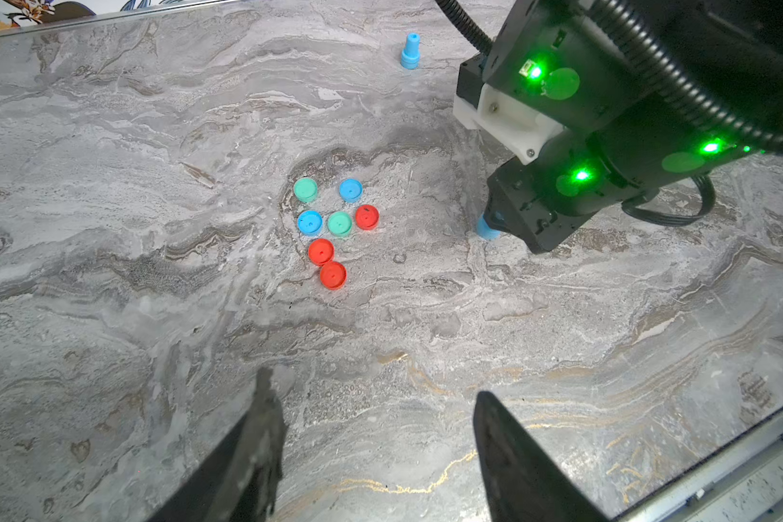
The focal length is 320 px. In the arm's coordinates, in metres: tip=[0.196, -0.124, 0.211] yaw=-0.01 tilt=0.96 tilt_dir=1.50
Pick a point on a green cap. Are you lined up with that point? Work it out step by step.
Green cap: pixel (339, 222)
Where the gripper would land, going straight down: (359, 411)
Error right in the image ~ -0.027 m
Error up in the image ~ 0.169 m
Image right, in the arm's axes = (cos(yaw), sin(yaw)) = (cos(-0.01), sin(-0.01)) = (1.000, -0.010)
Image up, in the arm's axes = (-sin(yaw), cos(yaw)) = (0.010, 1.000)
Move = error right * image right + error up * image up = -0.027 * (1.000, -0.010) + 0.169 * (0.010, 1.000) = (-0.025, 0.169) m
New position = tip + move = (0.196, -0.124) + (-0.025, 0.169) = (0.171, 0.045) m
Length of the move = sqrt((-0.025)**2 + 0.169**2) = 0.171 m
Lined up (within 0.02 m)? 0.171 >= 0.02, so no
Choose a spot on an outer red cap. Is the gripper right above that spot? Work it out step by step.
Outer red cap: pixel (367, 214)
Where the gripper would land, going straight down: (359, 411)
Error right in the image ~ 0.004 m
Error up in the image ~ 0.179 m
Image right, in the arm's axes = (cos(yaw), sin(yaw)) = (cos(-0.01), sin(-0.01)) = (1.000, -0.010)
Image up, in the arm's axes = (-sin(yaw), cos(yaw)) = (0.010, 1.000)
Move = error right * image right + error up * image up = 0.004 * (1.000, -0.010) + 0.179 * (0.010, 1.000) = (0.006, 0.179) m
New position = tip + move = (0.196, -0.124) + (0.006, 0.179) = (0.202, 0.055) m
Length of the move = sqrt(0.006**2 + 0.179**2) = 0.179 m
Lined up (within 0.02 m)? 0.179 >= 0.02, so no
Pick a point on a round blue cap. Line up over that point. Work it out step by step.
Round blue cap: pixel (352, 188)
Where the gripper would land, going straight down: (359, 411)
Error right in the image ~ -0.014 m
Error up in the image ~ 0.209 m
Image right, in the arm's axes = (cos(yaw), sin(yaw)) = (cos(-0.01), sin(-0.01)) = (1.000, -0.010)
Image up, in the arm's axes = (-sin(yaw), cos(yaw)) = (0.010, 1.000)
Move = error right * image right + error up * image up = -0.014 * (1.000, -0.010) + 0.209 * (0.010, 1.000) = (-0.012, 0.209) m
New position = tip + move = (0.196, -0.124) + (-0.012, 0.209) = (0.184, 0.085) m
Length of the move = sqrt((-0.012)**2 + 0.209**2) = 0.209 m
Already lined up (within 0.02 m)? 0.209 >= 0.02, so no
